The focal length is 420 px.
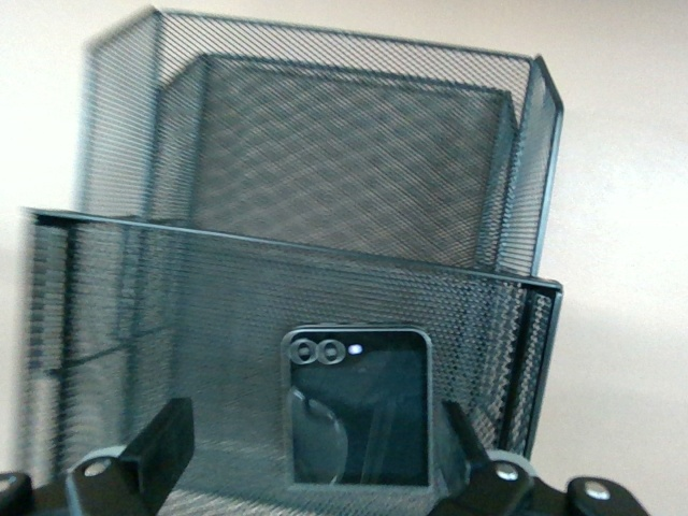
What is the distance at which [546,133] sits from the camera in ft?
0.743

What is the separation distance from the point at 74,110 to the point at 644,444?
21.64 inches

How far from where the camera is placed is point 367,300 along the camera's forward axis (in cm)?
33.6

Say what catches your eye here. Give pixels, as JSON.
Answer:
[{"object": "black mesh basket", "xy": [323, 161]}]

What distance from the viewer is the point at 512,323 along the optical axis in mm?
223

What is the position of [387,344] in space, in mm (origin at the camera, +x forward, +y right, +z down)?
(202, 20, 41)

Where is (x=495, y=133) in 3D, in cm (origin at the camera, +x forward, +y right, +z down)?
(32.5, 11.6, -9.9)

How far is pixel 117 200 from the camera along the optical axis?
254 mm

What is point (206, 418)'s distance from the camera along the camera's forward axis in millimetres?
350

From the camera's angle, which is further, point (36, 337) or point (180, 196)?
point (180, 196)

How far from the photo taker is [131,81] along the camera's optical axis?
249mm

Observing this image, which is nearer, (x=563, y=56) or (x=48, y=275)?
(x=48, y=275)

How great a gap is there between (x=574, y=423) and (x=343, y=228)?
0.820 ft

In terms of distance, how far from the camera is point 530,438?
0.206 metres

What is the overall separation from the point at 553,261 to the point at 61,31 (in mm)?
446

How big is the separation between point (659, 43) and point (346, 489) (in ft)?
1.259

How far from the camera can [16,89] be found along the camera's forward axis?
34.8cm

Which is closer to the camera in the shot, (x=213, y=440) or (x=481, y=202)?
(x=481, y=202)
